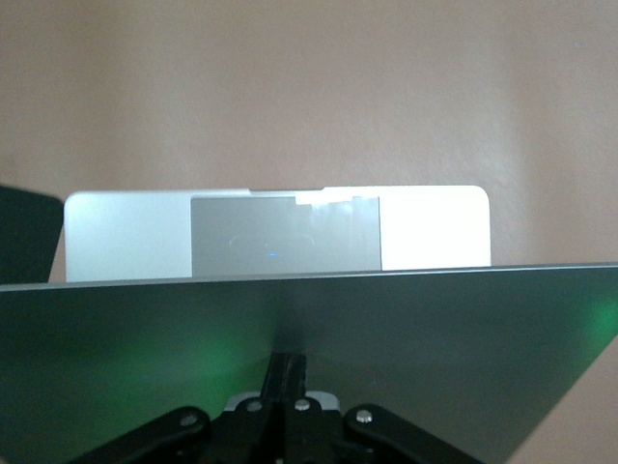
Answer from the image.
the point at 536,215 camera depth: 29 cm.
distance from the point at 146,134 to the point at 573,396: 38 cm.
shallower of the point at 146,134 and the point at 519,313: The point at 519,313.
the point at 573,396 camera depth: 29 cm.
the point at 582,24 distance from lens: 30 cm.
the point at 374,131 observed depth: 28 cm.
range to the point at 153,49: 27 cm.
